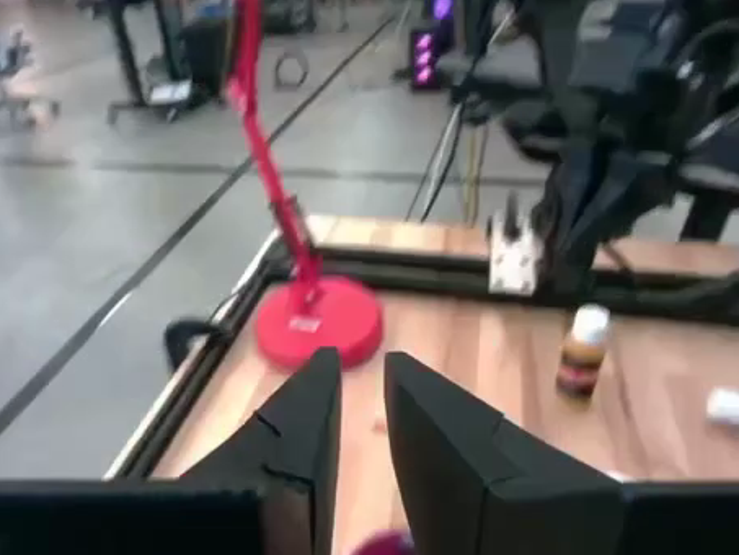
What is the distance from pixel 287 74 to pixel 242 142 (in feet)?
5.03

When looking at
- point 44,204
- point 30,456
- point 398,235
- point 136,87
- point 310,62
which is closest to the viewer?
point 398,235

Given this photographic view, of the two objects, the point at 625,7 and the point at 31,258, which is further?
the point at 31,258

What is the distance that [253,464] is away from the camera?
0.06m

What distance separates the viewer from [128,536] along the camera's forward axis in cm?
3.4

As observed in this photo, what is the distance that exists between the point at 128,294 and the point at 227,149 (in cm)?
149.9

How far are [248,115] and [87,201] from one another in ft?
8.72

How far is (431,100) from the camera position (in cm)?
382.6

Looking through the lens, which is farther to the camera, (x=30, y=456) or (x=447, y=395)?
(x=30, y=456)

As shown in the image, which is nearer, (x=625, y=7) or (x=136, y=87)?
(x=625, y=7)

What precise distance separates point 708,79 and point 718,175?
6.9 centimetres

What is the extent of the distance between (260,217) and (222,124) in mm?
1424

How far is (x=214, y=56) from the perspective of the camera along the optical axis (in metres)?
3.80

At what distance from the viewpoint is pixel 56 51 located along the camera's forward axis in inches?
193.88

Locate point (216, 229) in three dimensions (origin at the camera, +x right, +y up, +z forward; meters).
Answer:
(-0.742, 0.232, 2.482)

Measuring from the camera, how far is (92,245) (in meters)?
2.39

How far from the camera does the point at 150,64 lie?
3.88 m

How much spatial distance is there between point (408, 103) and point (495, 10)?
2.89m

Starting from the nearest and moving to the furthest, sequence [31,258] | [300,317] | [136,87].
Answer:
[300,317]
[31,258]
[136,87]

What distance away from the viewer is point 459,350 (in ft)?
1.91

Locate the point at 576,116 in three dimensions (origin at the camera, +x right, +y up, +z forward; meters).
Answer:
(0.142, 0.111, 0.381)

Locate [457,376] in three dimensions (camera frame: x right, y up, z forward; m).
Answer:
(0.087, -0.100, 0.549)

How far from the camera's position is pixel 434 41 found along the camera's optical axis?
3721 millimetres
